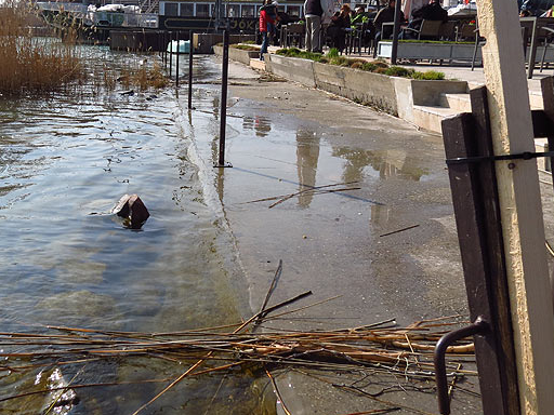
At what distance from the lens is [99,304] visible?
310 cm

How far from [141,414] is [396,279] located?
1614 mm

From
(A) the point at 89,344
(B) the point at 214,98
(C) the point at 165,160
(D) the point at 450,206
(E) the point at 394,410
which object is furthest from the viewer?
(B) the point at 214,98

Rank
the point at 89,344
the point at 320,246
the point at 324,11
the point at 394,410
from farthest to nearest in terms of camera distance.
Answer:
1. the point at 324,11
2. the point at 320,246
3. the point at 89,344
4. the point at 394,410

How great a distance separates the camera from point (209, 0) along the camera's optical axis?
54.5 m

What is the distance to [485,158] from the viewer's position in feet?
4.12

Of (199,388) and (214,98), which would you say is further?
(214,98)

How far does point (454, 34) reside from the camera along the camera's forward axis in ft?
49.0

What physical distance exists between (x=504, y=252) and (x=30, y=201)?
453 centimetres

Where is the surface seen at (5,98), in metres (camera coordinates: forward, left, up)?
(11.06, 4.94, 1.98)

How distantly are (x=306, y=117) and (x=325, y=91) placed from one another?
3.55 m

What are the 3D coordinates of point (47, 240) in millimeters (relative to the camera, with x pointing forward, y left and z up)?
(4095, 1546, -222)

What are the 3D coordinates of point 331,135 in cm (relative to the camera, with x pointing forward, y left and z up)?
(762, -68, 89)

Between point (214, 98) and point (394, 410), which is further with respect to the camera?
point (214, 98)

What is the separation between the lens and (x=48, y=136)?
8046 mm

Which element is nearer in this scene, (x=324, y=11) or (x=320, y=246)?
(x=320, y=246)

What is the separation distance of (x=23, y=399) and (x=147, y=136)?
19.9ft

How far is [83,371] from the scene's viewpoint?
2431 mm

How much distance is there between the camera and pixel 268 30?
19979 millimetres

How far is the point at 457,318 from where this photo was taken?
2.80 m

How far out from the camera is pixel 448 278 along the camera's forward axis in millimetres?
3300

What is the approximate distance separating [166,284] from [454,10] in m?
21.7

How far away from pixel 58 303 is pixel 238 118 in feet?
20.9
